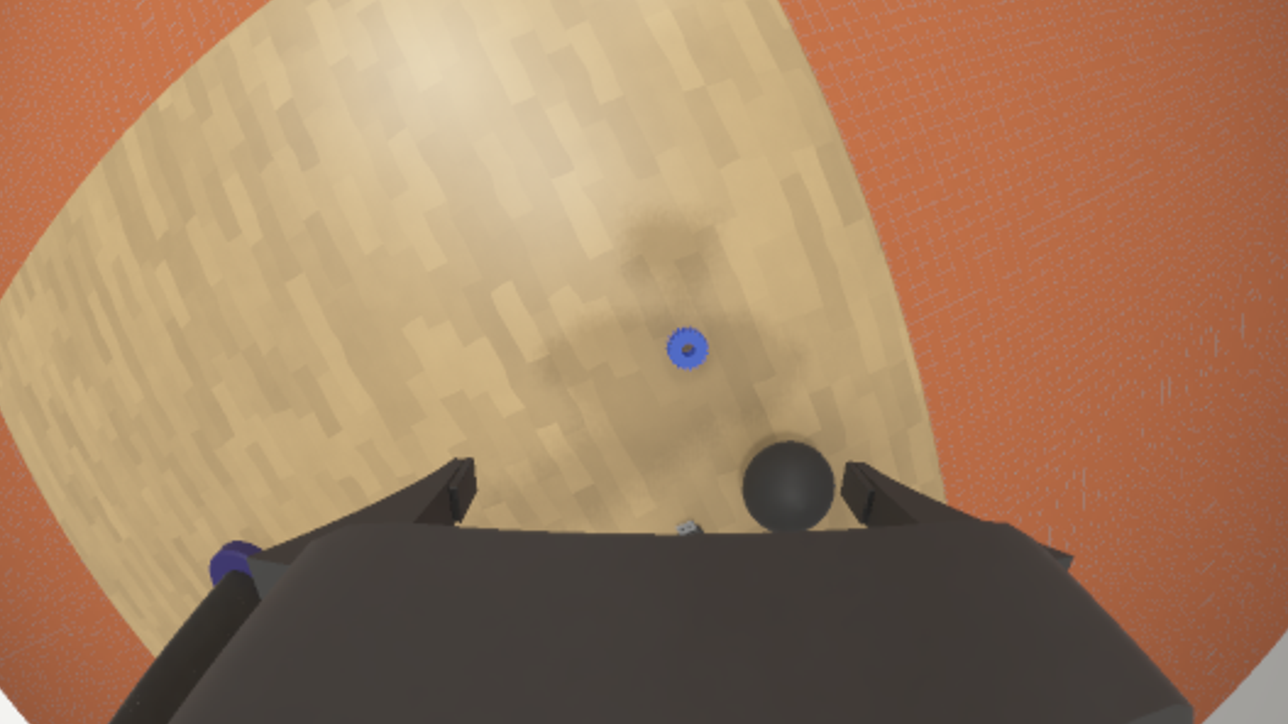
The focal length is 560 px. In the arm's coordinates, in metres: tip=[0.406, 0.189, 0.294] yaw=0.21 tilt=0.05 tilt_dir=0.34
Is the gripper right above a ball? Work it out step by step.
Ball: pixel (788, 487)
Going straight down, the gripper lands at: (627, 316)
Offset right in the picture ≈ 0.103 m
Offset up in the picture ≈ -0.099 m
Picture right, in the arm's axes = (cos(yaw), sin(yaw)) = (cos(0.21), sin(0.21)) = (0.978, 0.208)
Picture up, in the arm's axes = (-sin(yaw), cos(yaw)) = (-0.208, 0.978)
Move = offset right × picture right + offset up × picture up = 0.103 × (0.978, 0.208) + (-0.099) × (-0.208, 0.978) = (0.121, -0.075) m
New position = tip + move = (0.406, 0.189) + (0.121, -0.075) = (0.527, 0.114) m
Length of the move = √(0.121² + (-0.075)²) = 0.142 m
Lined up (within 0.02 m)? 0.142 ≥ 0.02, so no
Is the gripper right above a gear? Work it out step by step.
Gear: pixel (683, 341)
Going straight down, the gripper lands at: (627, 316)
Offset right in the picture ≈ 0.036 m
Offset up in the picture ≈ -0.014 m
Picture right, in the arm's axes = (cos(yaw), sin(yaw)) = (cos(0.21), sin(0.21)) = (0.978, 0.208)
Picture up, in the arm's axes = (-sin(yaw), cos(yaw)) = (-0.208, 0.978)
Move = offset right × picture right + offset up × picture up = 0.036 × (0.978, 0.208) + (-0.014) × (-0.208, 0.978) = (0.038, -0.006) m
New position = tip + move = (0.406, 0.189) + (0.038, -0.006) = (0.444, 0.183) m
Length of the move = √(0.038² + (-0.006)²) = 0.038 m
Lined up (within 0.02 m)? 0.038 ≥ 0.02, so no
